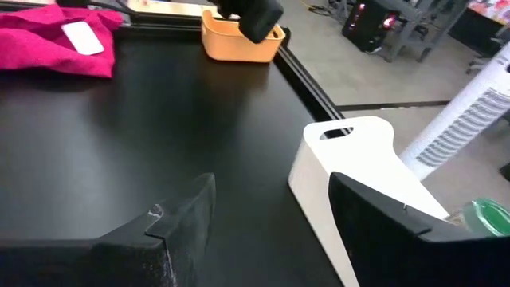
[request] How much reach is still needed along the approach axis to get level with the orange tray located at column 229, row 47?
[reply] Around 411 mm forward.
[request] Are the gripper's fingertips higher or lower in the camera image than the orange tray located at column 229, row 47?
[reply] In the camera image, the gripper's fingertips appear lower than the orange tray located at column 229, row 47.
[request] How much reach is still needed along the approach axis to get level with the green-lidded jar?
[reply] Around 87 mm forward.
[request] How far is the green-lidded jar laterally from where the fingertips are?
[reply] 184 mm to the right, roughly.
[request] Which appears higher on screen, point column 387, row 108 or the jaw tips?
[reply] Point column 387, row 108 is higher in the picture.
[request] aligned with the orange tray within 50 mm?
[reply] no
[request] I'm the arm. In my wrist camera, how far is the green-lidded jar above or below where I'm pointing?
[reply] That's 81 mm down, gripper frame.
